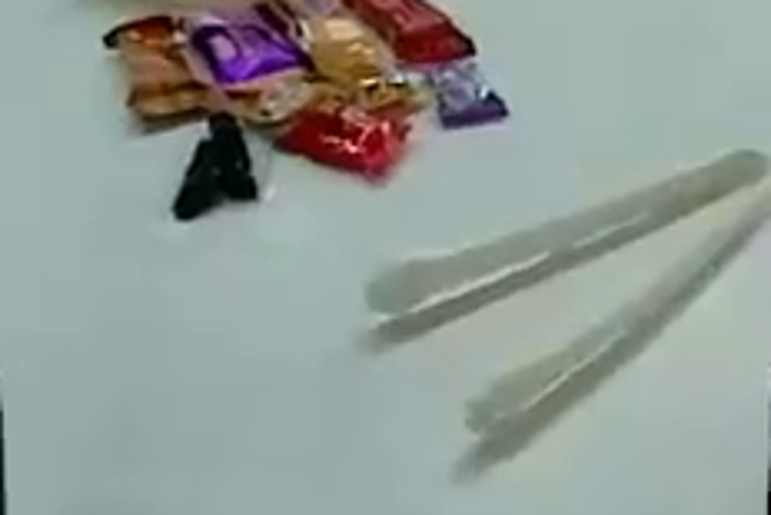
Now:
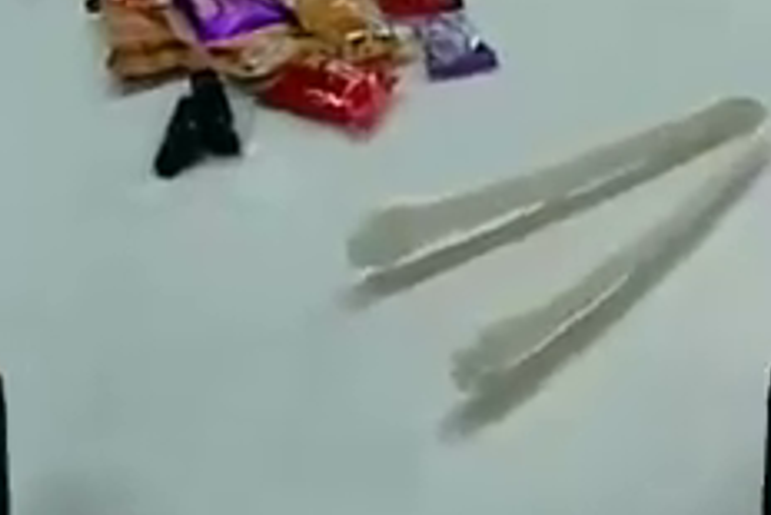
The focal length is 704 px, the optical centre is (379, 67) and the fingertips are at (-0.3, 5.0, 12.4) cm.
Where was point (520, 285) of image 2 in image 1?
[531, 334]
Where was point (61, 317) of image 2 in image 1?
[76, 347]
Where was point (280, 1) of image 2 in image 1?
[297, 45]
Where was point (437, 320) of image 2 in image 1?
[450, 367]
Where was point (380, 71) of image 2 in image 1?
[393, 119]
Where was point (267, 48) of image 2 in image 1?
[284, 92]
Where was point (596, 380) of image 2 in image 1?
[602, 424]
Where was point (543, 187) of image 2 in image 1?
[551, 238]
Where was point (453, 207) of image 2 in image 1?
[466, 259]
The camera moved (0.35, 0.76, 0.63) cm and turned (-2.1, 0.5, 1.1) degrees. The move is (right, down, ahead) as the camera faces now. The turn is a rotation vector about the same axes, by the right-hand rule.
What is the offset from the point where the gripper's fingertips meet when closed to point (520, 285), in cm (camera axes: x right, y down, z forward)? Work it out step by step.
Match in image 1: (531, 334)
Lens distortion: too large to triangulate
Depth by eye ≈ 16.6 cm
Right of the camera ≈ 3.5 cm
Down from the camera ≈ 5.4 cm
Offset = (right, down, depth) - fingertips = (3.5, 5.4, 16.6) - (-0.3, 5.0, 12.4) = (3.8, 0.4, 4.2) cm
Between the fingers? no
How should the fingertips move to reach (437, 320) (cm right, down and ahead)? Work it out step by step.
Match in image 1: (450, 367)
Lens distortion: too large to triangulate
Depth by eye ≈ 15.8 cm
Right of the camera ≈ 1.4 cm
Down from the camera ≈ 6.0 cm
Offset = (right, down, depth) - fingertips = (1.4, 6.0, 15.8) - (-0.3, 5.0, 12.4) = (1.7, 1.0, 3.4) cm
Between the fingers? no
